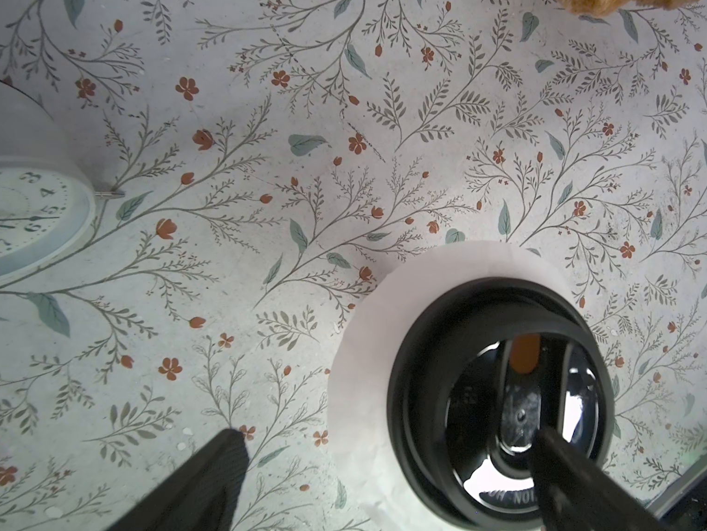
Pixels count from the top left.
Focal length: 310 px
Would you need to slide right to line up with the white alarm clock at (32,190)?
no
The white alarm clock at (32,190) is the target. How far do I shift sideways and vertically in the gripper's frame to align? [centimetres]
left 21.2 and up 4.4
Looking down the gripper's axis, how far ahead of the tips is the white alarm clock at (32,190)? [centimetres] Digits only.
11.9
